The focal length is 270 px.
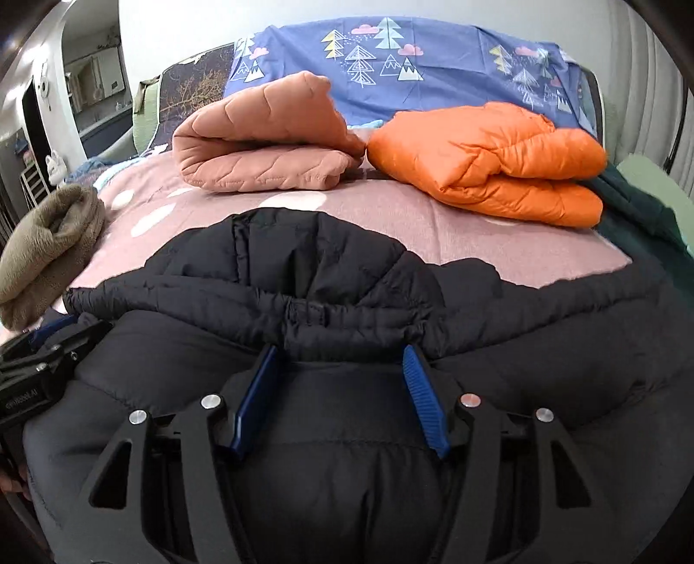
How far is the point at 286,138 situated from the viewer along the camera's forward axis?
297mm

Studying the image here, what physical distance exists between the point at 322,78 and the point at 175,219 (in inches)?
9.09

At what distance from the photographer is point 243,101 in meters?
0.23

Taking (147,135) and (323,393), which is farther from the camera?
(147,135)

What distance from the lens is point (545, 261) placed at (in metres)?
0.17

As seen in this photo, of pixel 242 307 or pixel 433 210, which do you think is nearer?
pixel 242 307

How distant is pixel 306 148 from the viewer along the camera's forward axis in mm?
300

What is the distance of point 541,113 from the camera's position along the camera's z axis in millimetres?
583

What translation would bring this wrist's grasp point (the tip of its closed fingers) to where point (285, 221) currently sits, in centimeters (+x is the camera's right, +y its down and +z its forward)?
(-3.3, -7.0, 0.9)

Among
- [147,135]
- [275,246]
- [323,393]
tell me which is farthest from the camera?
[147,135]

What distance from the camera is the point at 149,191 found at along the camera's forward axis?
1.475 ft

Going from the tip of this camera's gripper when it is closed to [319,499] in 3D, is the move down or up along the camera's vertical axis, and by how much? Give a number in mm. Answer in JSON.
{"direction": "down", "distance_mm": 22}

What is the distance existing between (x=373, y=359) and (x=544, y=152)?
0.23 metres

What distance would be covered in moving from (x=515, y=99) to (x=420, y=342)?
0.97 m

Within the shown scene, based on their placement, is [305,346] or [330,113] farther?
[330,113]

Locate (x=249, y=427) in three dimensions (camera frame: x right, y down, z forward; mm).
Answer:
(-30, 46, 73)

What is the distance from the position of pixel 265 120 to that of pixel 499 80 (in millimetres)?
852

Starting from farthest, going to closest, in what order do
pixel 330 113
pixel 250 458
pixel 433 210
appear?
1. pixel 330 113
2. pixel 433 210
3. pixel 250 458

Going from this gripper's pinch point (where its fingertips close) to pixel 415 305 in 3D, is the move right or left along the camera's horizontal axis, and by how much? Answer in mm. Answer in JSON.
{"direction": "right", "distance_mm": 34}

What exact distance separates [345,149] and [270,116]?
131 millimetres

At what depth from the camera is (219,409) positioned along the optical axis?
70 millimetres

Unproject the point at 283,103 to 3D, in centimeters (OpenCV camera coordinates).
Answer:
(-6.7, -19.9, 24.1)

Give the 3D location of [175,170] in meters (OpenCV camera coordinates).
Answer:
(-0.419, -0.278, 0.521)

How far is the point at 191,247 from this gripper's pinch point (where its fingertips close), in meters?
0.10

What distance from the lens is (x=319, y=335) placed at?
11.7 centimetres

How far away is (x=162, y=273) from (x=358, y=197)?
19.3 cm

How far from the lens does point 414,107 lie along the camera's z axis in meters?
0.70
